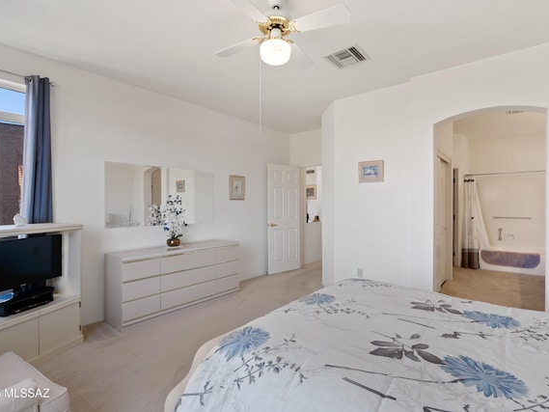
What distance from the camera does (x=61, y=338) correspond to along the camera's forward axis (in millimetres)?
2464

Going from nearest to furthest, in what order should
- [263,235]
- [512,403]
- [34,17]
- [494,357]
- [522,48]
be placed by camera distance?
[512,403] < [494,357] < [34,17] < [522,48] < [263,235]

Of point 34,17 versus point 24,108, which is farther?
point 24,108

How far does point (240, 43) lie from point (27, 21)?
1724mm

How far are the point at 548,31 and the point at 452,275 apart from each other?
357cm

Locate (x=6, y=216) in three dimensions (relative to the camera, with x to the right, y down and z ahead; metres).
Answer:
(-2.48, 0.10, 2.62)

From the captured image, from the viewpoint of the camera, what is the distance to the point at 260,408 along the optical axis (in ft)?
3.27

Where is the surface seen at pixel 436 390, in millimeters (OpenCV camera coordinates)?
(556, 632, 972)

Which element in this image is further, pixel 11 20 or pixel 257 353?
pixel 11 20

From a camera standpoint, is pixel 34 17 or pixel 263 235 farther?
pixel 263 235

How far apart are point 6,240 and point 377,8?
341 cm

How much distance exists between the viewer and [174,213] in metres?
3.69

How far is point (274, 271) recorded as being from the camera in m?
5.11

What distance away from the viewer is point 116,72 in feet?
10.1

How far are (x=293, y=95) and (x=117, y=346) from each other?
11.1 feet

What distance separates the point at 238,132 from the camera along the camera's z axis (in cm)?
472

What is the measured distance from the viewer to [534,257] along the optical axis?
5015 millimetres

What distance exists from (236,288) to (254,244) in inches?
38.6

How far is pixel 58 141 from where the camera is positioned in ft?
9.27

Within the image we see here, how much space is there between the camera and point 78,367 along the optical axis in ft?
7.37

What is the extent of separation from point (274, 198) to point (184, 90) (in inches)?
92.6

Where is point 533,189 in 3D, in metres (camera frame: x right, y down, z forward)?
(5.21, -0.33, 5.72)

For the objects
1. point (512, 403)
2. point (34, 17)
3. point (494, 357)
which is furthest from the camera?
point (34, 17)
